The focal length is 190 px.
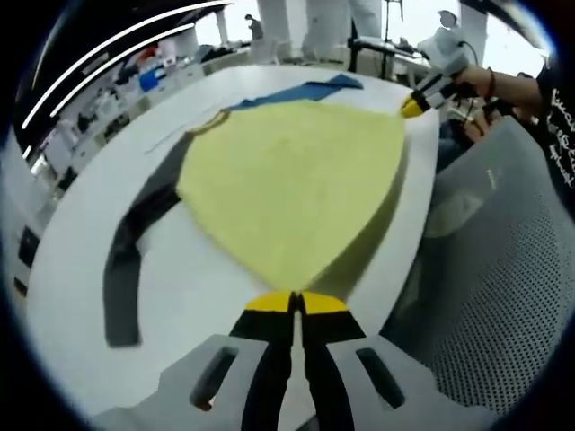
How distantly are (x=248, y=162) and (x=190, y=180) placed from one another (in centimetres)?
9.9

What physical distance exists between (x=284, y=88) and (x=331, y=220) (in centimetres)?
47.3

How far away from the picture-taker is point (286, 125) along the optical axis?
0.326m

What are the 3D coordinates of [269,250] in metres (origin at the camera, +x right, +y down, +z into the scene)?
(-0.024, 0.039, 0.186)

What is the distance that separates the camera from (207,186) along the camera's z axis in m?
0.253

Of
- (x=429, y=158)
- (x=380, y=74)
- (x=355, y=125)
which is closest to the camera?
(x=429, y=158)

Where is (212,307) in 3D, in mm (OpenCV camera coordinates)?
(-80, 94, 157)

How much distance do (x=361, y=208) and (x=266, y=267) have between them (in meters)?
0.118

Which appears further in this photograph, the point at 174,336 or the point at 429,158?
the point at 429,158

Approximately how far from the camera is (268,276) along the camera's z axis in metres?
0.171

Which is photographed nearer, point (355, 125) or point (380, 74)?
point (355, 125)

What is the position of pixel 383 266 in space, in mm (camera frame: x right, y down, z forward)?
(87, 54, 168)

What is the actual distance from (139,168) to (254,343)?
0.458 metres

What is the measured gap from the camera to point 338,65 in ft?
10.717

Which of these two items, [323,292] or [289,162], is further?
[289,162]

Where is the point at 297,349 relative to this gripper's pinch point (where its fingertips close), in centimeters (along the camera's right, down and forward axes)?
(0.5, 6.7, 0.7)

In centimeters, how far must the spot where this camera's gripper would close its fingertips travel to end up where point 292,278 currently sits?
4.3

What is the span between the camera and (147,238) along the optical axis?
0.211 meters

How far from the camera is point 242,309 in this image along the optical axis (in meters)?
0.156

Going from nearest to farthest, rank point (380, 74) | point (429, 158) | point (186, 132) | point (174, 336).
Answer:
point (174, 336) < point (429, 158) < point (186, 132) < point (380, 74)

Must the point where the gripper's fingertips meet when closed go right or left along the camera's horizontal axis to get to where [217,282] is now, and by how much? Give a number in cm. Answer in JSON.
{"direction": "left", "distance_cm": 7.5}

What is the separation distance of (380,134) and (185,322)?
37.8 cm

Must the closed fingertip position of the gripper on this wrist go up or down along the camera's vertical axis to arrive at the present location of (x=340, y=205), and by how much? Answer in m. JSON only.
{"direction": "up", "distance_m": 0.057}

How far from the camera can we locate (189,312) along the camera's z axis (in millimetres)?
153

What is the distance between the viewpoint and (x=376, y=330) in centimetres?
13.3

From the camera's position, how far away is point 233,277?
0.176m

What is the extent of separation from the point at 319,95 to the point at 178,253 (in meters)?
0.459
